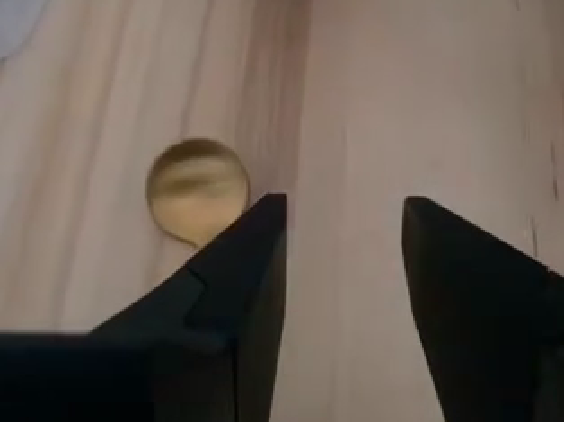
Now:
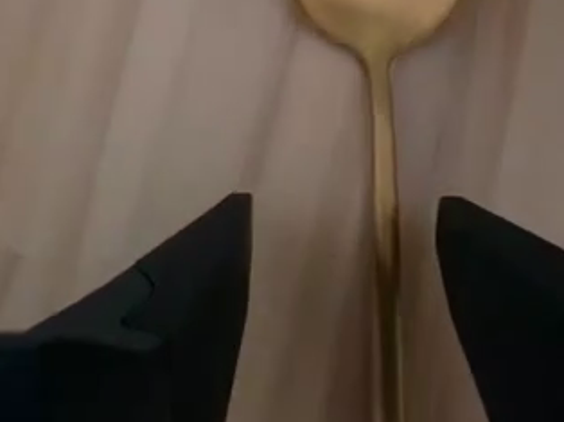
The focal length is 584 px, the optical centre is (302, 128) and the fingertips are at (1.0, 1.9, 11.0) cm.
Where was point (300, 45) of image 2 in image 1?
[164, 243]
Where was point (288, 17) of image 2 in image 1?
[156, 229]
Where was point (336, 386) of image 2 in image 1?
out of view
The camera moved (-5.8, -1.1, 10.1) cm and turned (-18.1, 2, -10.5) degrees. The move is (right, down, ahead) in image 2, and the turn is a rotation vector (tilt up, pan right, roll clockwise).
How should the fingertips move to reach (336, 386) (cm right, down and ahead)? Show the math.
In image 1: out of view, so can't triangulate
Estimated depth ~ 11.2 cm
Right of the camera = (x - centre x) * depth / focal length = (336 - 302) * 11.2 / 584 = 0.7 cm
Down from the camera = (y - centre y) * depth / focal length = (386 - 128) * 11.2 / 584 = 4.9 cm
Offset = (right, down, depth) - fingertips = (0.7, 4.9, 11.2) - (1.0, 1.9, 11.0) = (-0.3, 3.0, 0.2) cm
Is that point where the fingertips would close? no
